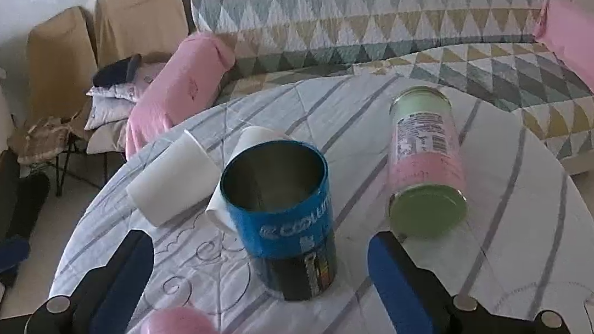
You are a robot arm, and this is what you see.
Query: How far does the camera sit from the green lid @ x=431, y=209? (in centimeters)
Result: 22.6 centimeters
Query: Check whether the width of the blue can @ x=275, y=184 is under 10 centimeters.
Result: Yes
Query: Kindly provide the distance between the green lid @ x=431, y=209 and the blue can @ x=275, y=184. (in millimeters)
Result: 119 millimeters
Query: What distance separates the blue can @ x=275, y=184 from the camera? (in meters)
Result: 0.230 meters
